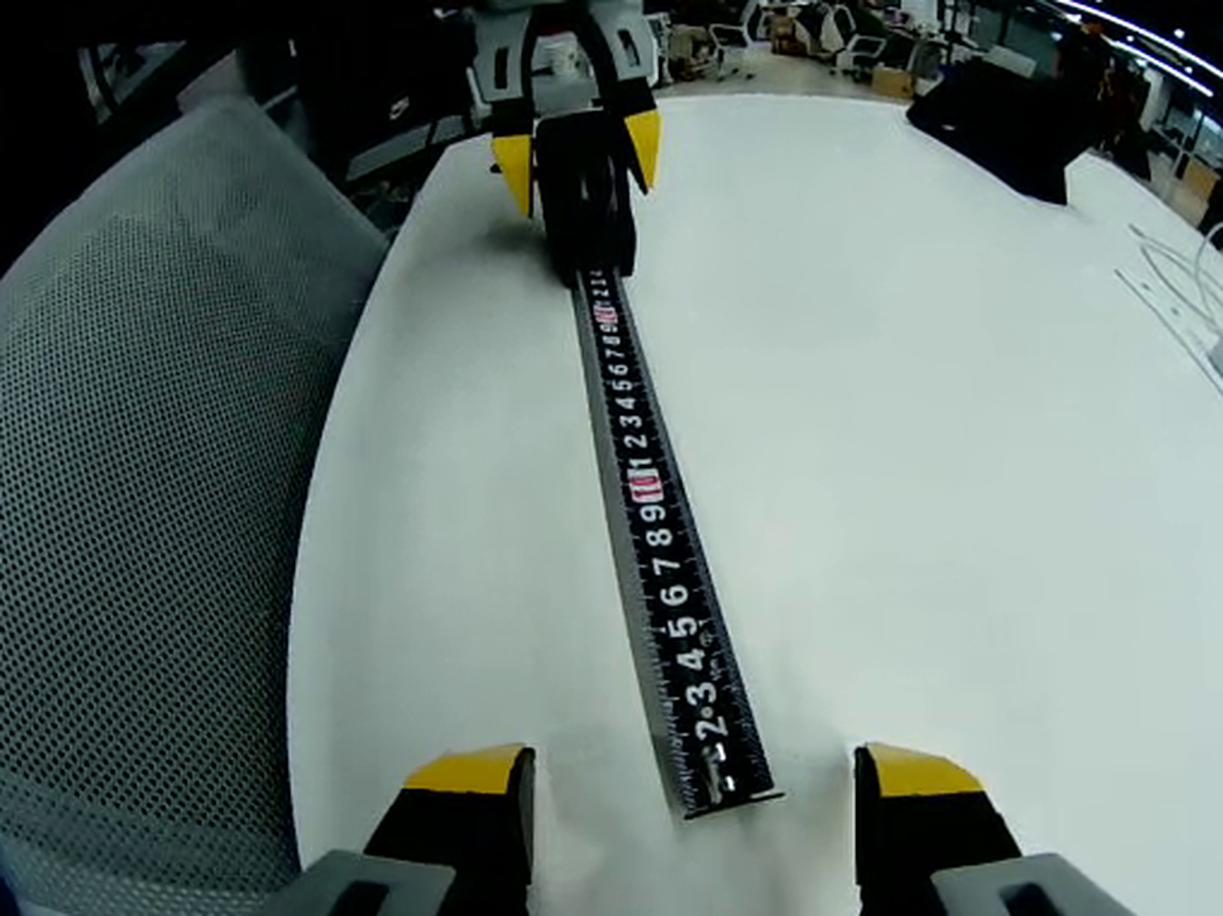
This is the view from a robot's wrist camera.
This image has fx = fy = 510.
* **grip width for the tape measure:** 2.7 centimeters
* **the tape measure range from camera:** 14.2 centimeters
